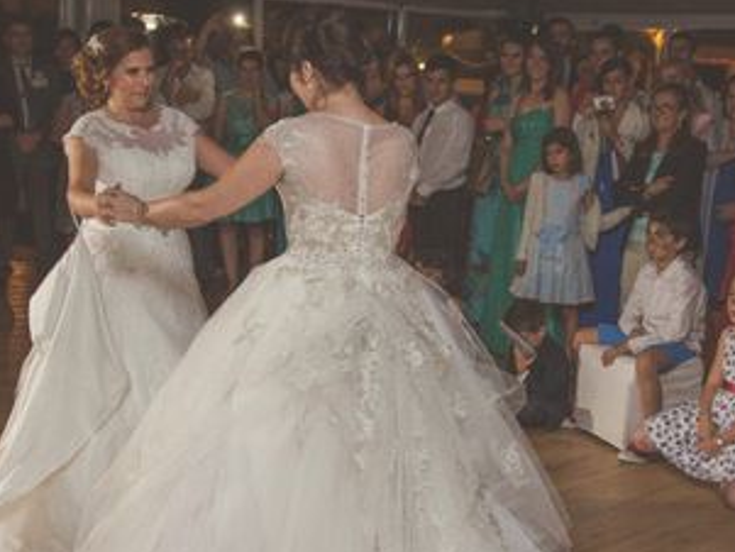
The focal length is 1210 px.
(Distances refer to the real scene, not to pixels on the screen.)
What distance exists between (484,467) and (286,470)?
1.75 feet

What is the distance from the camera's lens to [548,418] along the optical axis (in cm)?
529

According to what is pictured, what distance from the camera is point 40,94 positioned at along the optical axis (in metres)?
7.94

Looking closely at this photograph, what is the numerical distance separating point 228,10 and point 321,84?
7.25 metres

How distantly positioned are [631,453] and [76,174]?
2551 millimetres

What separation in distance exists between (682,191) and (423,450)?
3.40 meters

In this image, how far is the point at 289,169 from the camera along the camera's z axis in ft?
9.06

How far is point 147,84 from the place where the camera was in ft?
11.8

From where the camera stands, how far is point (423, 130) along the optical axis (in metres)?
7.04

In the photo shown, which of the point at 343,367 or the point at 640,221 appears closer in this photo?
the point at 343,367

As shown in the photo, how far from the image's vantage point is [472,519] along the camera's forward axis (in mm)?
2786

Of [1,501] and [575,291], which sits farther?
[575,291]

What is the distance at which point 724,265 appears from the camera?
631 centimetres

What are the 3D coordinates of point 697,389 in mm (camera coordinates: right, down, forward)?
(1383, 477, 5051)

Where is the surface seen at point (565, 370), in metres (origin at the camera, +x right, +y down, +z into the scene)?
(0.89, 0.42, 5.41)

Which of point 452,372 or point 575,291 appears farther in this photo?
point 575,291

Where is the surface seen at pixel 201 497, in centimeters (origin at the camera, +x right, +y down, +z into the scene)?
(-37, 49, 266)

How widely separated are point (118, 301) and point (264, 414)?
3.44ft

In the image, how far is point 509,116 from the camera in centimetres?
675

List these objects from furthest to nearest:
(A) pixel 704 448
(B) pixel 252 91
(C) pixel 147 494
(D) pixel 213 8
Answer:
(D) pixel 213 8 > (B) pixel 252 91 > (A) pixel 704 448 > (C) pixel 147 494

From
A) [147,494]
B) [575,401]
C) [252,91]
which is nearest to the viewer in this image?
[147,494]

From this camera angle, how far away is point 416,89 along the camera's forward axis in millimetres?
7173

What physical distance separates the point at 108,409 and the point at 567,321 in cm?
314
